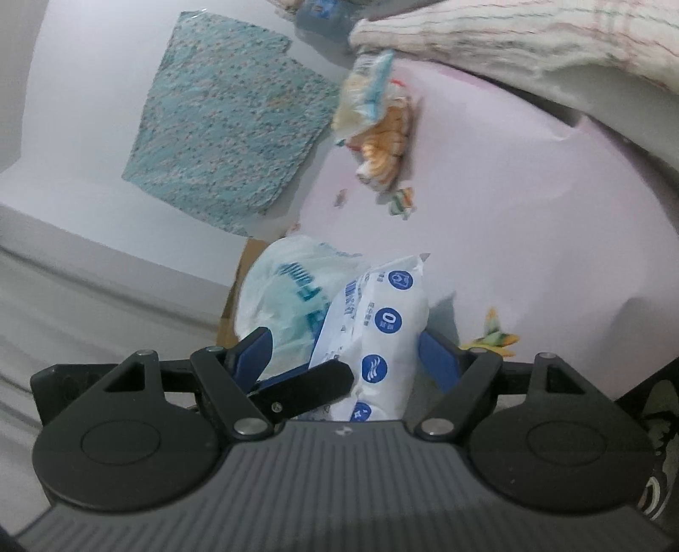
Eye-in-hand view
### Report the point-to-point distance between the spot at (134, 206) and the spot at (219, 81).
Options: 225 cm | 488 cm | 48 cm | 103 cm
103 cm

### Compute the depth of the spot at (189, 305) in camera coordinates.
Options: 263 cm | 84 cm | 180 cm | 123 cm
180 cm

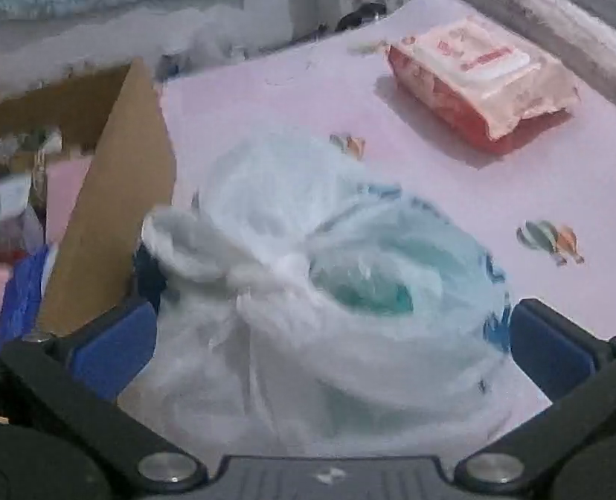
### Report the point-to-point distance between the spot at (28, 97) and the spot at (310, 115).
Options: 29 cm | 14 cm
29 cm

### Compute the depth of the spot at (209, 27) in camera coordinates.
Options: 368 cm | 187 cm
187 cm

